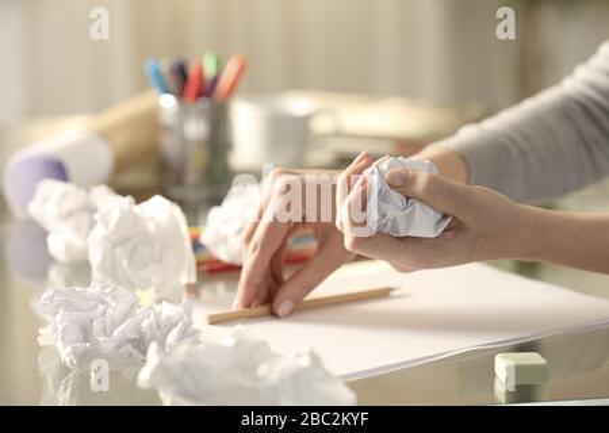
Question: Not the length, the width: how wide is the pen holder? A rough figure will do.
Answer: 7 cm

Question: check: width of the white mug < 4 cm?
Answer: No

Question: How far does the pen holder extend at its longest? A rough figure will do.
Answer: 11 cm

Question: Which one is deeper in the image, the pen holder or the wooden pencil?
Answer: The pen holder

